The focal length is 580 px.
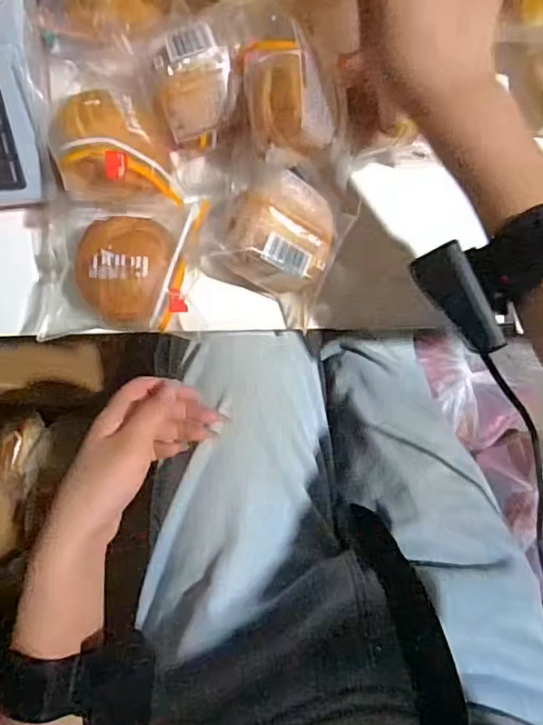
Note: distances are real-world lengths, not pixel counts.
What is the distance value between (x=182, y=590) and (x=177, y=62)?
0.38 m

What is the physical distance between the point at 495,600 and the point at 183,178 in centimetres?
40.3

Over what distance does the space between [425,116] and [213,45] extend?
16.9 cm

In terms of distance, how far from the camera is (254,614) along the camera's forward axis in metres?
0.42

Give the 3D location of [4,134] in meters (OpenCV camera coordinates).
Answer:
(-0.188, -0.160, 0.409)

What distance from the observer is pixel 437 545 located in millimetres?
474

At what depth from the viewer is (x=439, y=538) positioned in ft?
1.57

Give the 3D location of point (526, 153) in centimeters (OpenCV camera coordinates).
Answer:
(14.0, -11.5, 31.9)

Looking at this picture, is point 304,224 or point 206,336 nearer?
point 304,224

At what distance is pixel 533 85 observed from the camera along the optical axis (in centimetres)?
45.2

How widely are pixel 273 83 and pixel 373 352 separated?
309mm

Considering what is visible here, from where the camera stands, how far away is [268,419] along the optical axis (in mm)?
451

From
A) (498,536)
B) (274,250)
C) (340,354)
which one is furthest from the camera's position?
(340,354)

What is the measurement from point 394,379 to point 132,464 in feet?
1.05

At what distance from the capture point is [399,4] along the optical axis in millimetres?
322

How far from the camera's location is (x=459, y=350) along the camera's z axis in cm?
77.4

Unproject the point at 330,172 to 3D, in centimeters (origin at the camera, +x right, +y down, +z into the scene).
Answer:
(4.2, -13.7, 41.9)

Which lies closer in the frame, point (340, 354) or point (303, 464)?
point (303, 464)

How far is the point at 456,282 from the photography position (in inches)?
13.45

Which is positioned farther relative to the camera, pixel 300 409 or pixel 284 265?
pixel 300 409

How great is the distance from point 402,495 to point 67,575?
0.29 m

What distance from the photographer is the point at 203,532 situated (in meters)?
0.44

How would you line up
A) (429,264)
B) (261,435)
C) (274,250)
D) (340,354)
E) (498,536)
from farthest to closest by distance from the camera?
1. (340,354)
2. (498,536)
3. (261,435)
4. (274,250)
5. (429,264)
